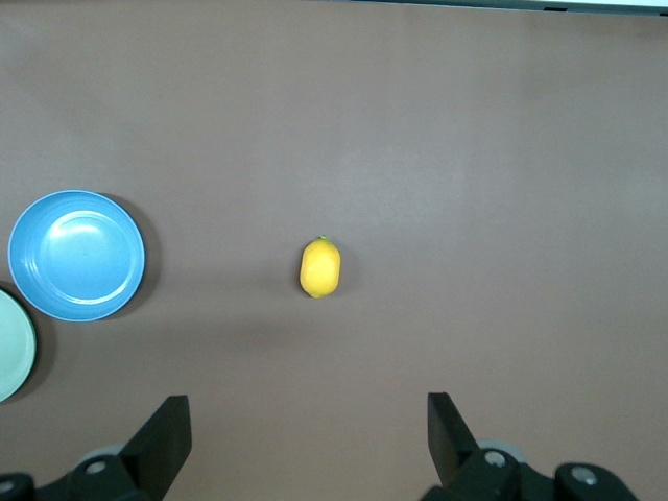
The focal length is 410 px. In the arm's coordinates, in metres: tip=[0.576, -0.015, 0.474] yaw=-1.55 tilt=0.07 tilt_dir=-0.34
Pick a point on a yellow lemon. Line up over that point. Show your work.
Yellow lemon: at (320, 260)
Going straight down, the gripper lands at: (319, 278)
Offset right in the picture ≈ 0.003 m
Offset up in the picture ≈ 0.026 m
Picture right, in the arm's axes = (cos(yaw), sin(yaw)) = (cos(-1.55), sin(-1.55)) = (0.021, -1.000)
Picture up, in the arm's axes = (-sin(yaw), cos(yaw)) = (1.000, 0.021)
Move = offset right * picture right + offset up * picture up = 0.003 * (0.021, -1.000) + 0.026 * (1.000, 0.021) = (0.026, -0.002) m
New position = tip + move = (0.576, -0.015) + (0.026, -0.002) = (0.602, -0.017) m
Length of the move = sqrt(0.026^2 + (-0.002)^2) = 0.026 m
Lined up before the move (within 0.02 m)? 0.026 >= 0.02, so no
